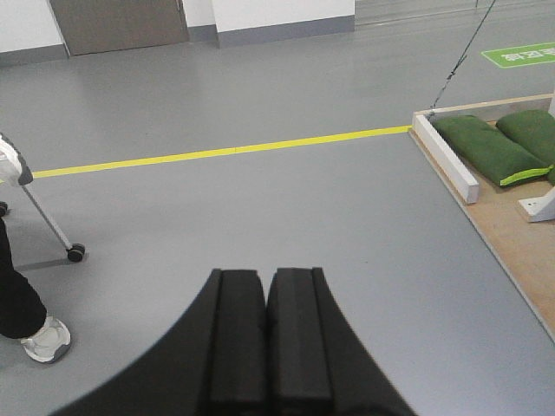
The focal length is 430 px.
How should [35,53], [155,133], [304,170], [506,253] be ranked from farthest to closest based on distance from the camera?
[35,53], [155,133], [304,170], [506,253]

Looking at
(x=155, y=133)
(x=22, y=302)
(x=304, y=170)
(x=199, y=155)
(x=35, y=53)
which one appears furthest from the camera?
(x=35, y=53)

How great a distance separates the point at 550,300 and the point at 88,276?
4.409ft

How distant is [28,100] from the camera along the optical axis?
2.740 m

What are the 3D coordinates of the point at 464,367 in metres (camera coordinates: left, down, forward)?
(-0.462, 0.417, 1.015)

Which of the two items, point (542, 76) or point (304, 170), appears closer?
point (304, 170)

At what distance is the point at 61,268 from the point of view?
57.49 inches

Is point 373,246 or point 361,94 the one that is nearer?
point 373,246

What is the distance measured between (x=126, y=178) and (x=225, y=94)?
2.852ft

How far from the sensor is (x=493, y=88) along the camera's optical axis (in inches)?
84.68

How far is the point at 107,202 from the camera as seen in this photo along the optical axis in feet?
5.711

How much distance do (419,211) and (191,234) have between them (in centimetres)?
79.0

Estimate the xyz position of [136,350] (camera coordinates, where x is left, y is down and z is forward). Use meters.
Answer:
(0.351, 0.435, 1.165)

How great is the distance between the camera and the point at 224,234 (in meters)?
1.494

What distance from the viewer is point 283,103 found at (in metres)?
2.286

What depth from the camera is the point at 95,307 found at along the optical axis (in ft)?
4.271

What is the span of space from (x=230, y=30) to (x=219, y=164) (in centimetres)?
156.1

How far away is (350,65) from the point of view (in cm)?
259.1

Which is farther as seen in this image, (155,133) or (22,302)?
(155,133)

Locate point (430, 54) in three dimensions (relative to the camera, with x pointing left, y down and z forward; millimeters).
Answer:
(-975, -807, 2578)

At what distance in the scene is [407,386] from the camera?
3.270 feet

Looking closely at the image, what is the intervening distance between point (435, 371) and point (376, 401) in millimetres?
1074

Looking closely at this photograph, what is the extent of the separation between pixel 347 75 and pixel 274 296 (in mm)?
2484
